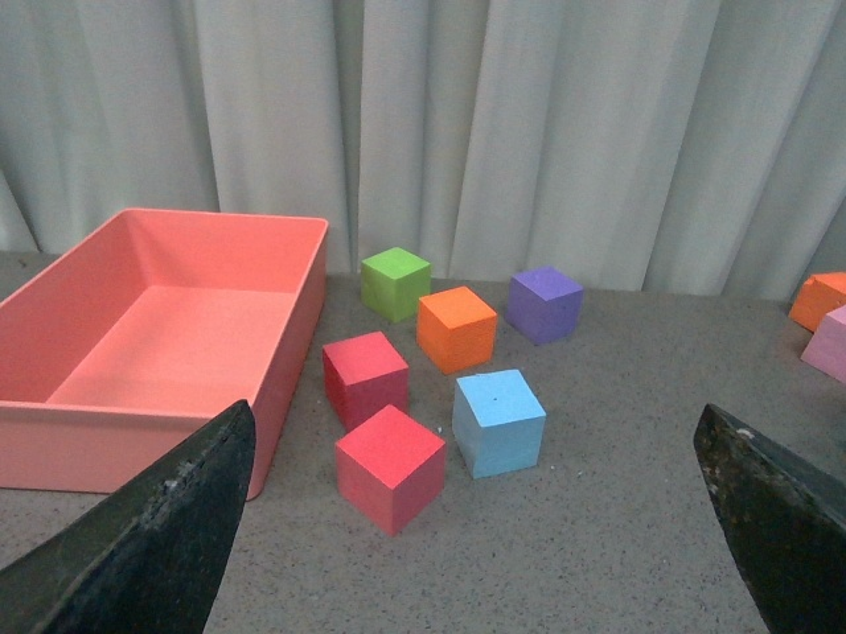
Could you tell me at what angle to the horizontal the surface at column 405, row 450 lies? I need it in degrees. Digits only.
0
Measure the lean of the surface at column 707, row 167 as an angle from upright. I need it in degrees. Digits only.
2
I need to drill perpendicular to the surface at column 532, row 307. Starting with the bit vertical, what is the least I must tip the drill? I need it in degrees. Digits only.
88
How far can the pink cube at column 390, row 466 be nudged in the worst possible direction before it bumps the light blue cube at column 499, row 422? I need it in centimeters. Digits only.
3
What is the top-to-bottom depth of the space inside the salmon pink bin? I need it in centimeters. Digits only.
10
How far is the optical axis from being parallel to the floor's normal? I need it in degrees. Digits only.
57
